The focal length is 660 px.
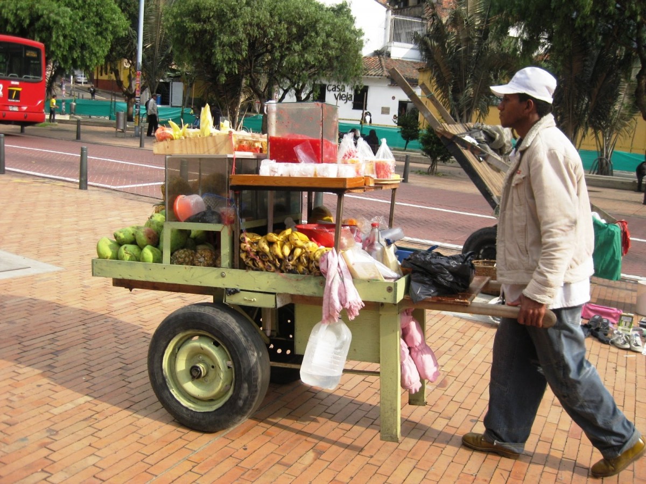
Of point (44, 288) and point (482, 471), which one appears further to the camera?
point (44, 288)

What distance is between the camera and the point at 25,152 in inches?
746

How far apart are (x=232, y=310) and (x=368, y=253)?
85 centimetres

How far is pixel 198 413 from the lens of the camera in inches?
151

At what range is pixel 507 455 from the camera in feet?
12.2

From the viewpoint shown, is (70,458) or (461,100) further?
(461,100)

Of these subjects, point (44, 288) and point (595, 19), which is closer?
point (44, 288)

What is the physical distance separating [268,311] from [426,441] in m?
1.20

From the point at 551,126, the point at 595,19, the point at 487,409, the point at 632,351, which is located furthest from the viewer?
the point at 595,19

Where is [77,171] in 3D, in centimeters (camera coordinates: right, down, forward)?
(-576, -166, 1559)

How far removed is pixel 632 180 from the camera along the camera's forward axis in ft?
74.6

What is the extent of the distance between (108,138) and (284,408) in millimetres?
24437

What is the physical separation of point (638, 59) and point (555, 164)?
20292 millimetres

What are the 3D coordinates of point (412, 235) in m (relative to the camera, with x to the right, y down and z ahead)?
(1.43, -0.10, 10.65)

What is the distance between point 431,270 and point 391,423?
3.00ft

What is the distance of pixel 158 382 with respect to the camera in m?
3.90

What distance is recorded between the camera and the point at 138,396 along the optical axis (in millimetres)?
4367

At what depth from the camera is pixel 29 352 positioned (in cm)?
495

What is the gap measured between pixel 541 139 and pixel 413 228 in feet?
26.9

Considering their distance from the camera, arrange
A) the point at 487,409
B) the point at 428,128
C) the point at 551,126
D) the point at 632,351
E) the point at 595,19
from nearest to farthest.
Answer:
the point at 551,126
the point at 487,409
the point at 632,351
the point at 595,19
the point at 428,128

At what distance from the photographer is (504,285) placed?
3.51 metres

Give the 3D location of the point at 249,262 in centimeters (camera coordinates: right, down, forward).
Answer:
(-41, 11, 371)

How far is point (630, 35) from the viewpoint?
1703cm
